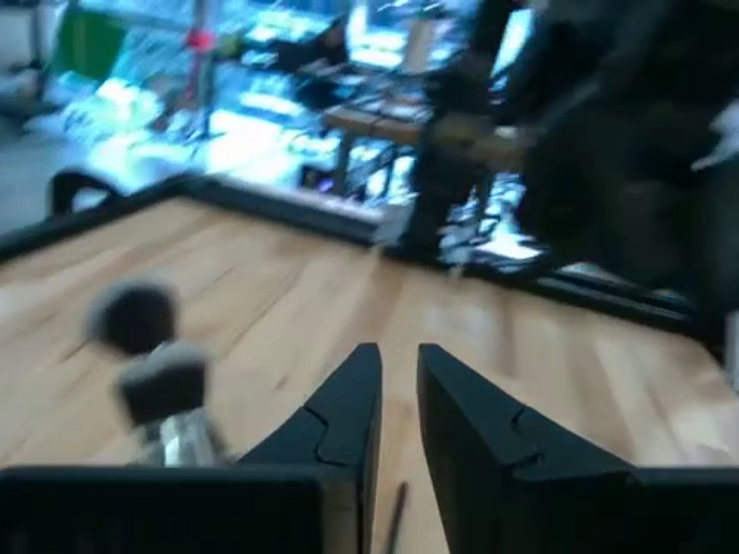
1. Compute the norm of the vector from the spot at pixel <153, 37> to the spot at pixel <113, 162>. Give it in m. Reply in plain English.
Straight line: 1.21 meters.
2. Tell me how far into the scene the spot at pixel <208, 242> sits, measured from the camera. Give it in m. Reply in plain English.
Somewhere near 0.60 meters.
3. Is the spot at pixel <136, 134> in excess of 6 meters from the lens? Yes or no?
No.
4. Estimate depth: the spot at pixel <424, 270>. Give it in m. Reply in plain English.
0.66 meters, roughly.
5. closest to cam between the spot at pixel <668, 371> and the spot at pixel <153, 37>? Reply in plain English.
I'd say the spot at pixel <668, 371>.
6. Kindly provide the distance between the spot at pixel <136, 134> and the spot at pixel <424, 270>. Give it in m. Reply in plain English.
Somewhere around 3.84 meters.
